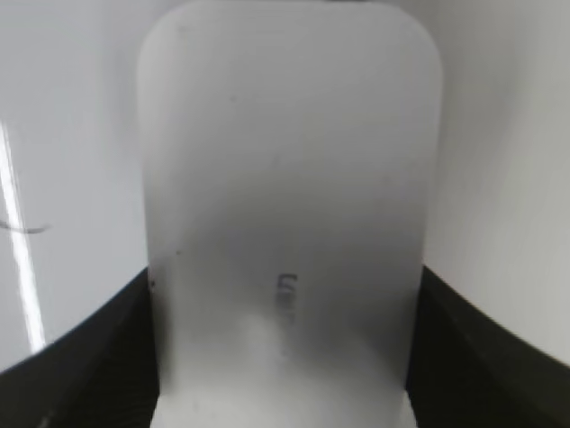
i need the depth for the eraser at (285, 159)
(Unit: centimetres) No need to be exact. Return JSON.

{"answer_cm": 9}

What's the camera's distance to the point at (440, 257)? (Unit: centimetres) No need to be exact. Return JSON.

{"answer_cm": 19}

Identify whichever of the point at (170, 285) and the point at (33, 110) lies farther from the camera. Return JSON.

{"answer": "point at (33, 110)"}

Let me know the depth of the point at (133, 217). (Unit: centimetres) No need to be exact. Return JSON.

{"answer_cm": 18}

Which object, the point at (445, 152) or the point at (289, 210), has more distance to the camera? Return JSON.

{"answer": "point at (445, 152)"}

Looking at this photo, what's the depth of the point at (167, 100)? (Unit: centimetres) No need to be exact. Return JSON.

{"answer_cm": 9}

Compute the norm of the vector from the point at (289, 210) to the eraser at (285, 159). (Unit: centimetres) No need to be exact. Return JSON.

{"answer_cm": 1}

